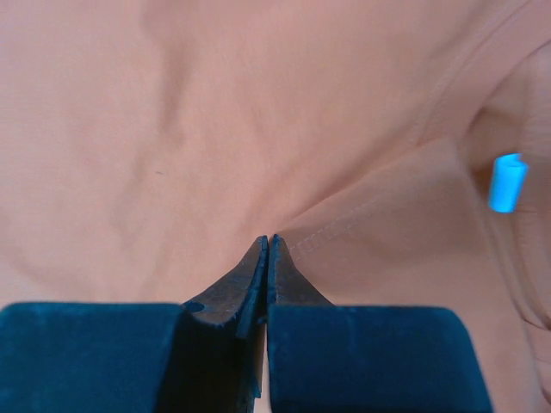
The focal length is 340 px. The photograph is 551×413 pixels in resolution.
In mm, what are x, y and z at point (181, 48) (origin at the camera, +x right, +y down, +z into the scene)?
(-54, -84, 180)

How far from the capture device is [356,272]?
0.632 ft

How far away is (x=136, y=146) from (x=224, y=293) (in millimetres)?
140

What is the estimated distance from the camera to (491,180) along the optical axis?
16.9 centimetres

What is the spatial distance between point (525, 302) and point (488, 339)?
1.14 inches

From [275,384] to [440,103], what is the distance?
0.560 ft

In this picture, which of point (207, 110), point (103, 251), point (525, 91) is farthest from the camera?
point (103, 251)

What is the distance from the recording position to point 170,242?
0.205m

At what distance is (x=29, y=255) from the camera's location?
220mm

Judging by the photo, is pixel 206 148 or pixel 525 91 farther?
pixel 206 148

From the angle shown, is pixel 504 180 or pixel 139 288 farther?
pixel 139 288

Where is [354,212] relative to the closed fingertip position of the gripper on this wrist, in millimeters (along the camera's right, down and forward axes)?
(44, -15, 33)

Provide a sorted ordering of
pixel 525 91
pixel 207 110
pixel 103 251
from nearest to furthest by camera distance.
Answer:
pixel 525 91 → pixel 207 110 → pixel 103 251

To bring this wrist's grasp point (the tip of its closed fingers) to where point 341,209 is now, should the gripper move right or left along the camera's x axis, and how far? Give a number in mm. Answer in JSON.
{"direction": "right", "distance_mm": 37}

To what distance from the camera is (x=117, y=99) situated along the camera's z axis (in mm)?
190

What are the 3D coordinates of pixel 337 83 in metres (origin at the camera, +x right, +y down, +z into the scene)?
(0.028, -0.062, 0.173)

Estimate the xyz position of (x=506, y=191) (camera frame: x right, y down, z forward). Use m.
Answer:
(0.107, -0.006, 0.160)

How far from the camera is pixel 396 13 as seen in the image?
16.3 centimetres

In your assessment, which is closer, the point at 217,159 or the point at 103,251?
the point at 217,159

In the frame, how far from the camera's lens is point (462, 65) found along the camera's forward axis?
0.523 ft

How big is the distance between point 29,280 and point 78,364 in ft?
0.816

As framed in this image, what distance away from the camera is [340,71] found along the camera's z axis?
17.2 cm

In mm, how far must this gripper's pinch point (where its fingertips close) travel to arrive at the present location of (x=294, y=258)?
48

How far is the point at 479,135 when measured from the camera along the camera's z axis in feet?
0.546

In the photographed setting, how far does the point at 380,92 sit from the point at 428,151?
0.126 ft

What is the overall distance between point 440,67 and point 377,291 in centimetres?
12.3

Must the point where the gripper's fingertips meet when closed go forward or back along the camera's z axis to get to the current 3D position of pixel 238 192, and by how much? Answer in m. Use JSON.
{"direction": "forward", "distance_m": 0.043}
